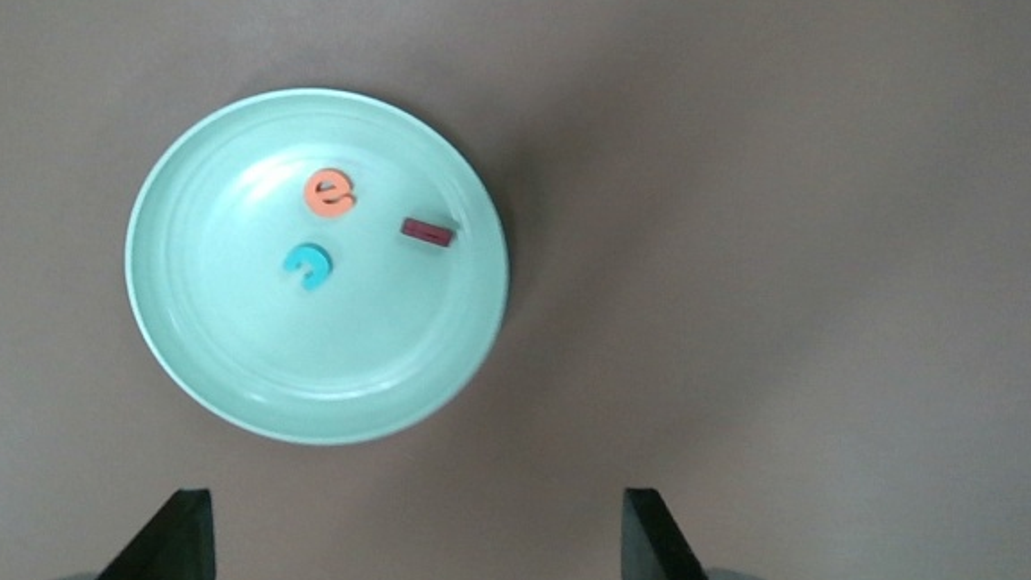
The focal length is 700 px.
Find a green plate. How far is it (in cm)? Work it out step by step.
Position in the image: (301, 355)
Edges: (126, 266), (507, 266)
Apparent size = 507 - 126 = 381 px
Physical size ≈ 19.8 cm
Distance = focal length · physical size / apparent size = 700 · 19.8 / 381 = 36.4 cm
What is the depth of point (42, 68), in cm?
34.9
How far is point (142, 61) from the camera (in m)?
0.352
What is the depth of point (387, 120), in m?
0.349
